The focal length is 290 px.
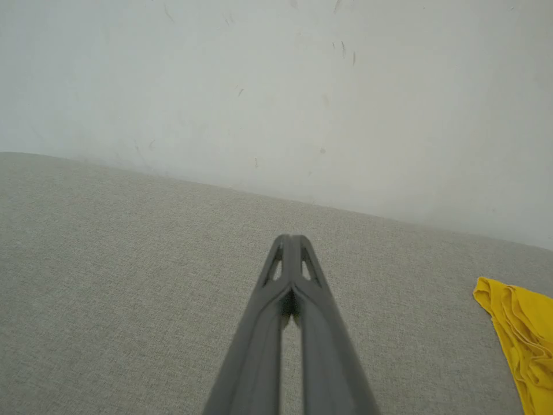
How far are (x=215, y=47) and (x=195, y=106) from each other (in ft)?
0.371

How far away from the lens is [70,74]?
56.9 cm

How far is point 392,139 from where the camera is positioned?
18.24 inches

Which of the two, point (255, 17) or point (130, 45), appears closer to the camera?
point (255, 17)

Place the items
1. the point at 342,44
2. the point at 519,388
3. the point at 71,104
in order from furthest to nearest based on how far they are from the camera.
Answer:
the point at 71,104
the point at 342,44
the point at 519,388

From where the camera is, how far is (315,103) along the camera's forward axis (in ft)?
1.528

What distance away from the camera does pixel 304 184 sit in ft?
1.833

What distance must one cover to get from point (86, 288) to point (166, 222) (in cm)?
11.4

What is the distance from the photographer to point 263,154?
54.7cm

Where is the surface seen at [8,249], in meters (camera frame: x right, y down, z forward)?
(-0.276, 0.044, 0.300)

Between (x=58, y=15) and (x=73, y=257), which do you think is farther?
(x=58, y=15)

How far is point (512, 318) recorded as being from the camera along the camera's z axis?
0.802ft

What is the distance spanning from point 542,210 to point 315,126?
416 millimetres

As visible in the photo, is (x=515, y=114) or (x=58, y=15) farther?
(x=58, y=15)

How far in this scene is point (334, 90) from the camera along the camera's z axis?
1.463ft

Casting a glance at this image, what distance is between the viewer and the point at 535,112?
1.252 feet

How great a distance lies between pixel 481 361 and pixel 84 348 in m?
0.317

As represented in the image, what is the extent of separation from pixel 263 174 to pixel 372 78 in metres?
0.263

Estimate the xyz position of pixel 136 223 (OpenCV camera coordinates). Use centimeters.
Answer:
(-16.7, 1.9, 35.0)

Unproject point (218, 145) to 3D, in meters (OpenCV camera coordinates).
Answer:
(-0.113, -0.120, 0.565)

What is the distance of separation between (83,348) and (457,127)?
52.5cm

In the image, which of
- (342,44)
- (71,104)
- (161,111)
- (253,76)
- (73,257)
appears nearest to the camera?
(73,257)

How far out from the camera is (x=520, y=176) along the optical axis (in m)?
0.437
